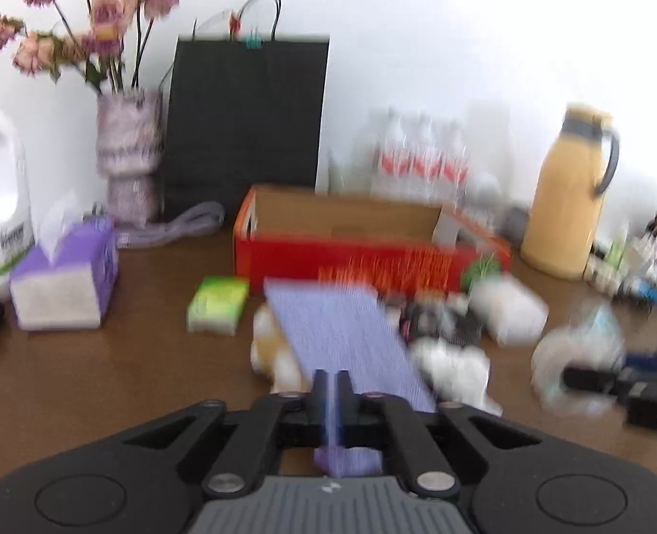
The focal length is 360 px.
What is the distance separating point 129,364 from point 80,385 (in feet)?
0.160

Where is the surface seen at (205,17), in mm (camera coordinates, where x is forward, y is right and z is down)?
(517, -226, -464)

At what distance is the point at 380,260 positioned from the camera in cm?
37.8

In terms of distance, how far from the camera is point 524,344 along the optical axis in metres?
0.342

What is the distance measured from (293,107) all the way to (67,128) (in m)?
0.487

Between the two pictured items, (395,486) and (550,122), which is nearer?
(395,486)

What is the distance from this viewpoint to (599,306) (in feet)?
1.505

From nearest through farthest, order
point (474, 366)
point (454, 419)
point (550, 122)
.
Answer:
point (454, 419) → point (474, 366) → point (550, 122)

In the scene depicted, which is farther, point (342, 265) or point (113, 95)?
point (113, 95)

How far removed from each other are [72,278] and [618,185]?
1.151 metres

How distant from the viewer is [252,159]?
543 mm

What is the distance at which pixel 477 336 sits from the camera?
0.322 m

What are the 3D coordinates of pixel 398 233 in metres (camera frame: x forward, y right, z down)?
(0.601, 0.119, -0.058)

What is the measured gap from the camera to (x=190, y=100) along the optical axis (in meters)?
0.494

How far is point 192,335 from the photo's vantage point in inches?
12.12

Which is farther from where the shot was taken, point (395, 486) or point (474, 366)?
point (474, 366)

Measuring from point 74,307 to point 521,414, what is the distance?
41.3 cm

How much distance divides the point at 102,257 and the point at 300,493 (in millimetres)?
350

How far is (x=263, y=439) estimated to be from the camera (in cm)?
7.2

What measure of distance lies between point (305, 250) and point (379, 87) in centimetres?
42.4

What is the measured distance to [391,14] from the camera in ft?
1.805

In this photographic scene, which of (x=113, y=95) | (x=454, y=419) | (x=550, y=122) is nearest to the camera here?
(x=454, y=419)

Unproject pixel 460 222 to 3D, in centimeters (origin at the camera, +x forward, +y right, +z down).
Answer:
(53.3, 20.6, -7.2)
